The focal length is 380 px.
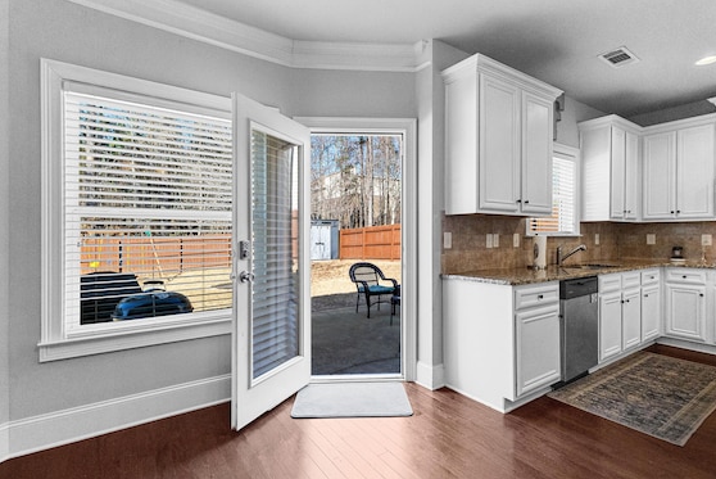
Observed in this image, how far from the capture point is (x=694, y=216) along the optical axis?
13.7 feet

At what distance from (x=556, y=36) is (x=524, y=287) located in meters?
1.97

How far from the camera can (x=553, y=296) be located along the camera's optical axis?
114 inches

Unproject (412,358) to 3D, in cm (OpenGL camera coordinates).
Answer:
(45, -98, -316)

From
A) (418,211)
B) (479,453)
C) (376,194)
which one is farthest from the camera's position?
(376,194)

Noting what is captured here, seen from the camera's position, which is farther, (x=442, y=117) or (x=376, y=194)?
(x=376, y=194)

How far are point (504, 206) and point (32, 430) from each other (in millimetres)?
3396

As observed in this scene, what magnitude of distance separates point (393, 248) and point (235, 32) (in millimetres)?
5807

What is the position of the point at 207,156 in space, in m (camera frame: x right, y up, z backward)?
(-1.08, 0.60, -2.77)

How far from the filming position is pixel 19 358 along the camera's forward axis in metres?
2.15

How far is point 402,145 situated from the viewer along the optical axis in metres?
3.20

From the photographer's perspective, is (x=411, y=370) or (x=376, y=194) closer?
(x=411, y=370)

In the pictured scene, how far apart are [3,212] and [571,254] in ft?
15.2

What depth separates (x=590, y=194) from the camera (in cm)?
430

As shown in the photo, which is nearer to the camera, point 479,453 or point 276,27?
point 479,453

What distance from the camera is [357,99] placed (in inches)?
124

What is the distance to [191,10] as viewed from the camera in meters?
2.62

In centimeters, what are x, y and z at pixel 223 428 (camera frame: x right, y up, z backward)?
(-85, -120, -244)

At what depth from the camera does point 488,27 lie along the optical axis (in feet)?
9.38

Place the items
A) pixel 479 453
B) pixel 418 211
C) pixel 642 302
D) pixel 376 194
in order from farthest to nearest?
1. pixel 376 194
2. pixel 642 302
3. pixel 418 211
4. pixel 479 453

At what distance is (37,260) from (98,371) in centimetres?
75

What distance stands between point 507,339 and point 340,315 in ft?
12.4

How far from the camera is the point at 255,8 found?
262 cm
